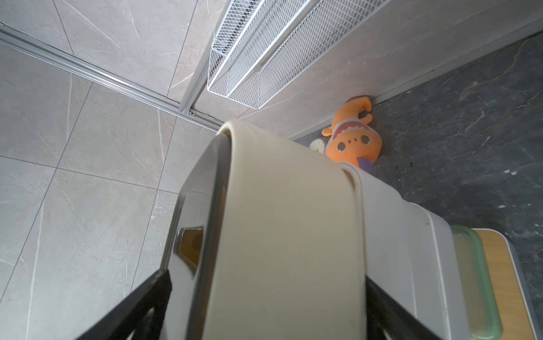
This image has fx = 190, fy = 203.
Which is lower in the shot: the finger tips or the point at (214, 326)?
In the shot, the point at (214, 326) appears lower than the finger tips.
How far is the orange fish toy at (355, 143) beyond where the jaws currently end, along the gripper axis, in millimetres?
357 mm.
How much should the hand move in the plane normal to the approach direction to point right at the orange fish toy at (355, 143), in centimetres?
It's 21.3 cm right and 5.6 cm down in the gripper's frame.
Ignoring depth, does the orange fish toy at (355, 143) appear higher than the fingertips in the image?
Yes.
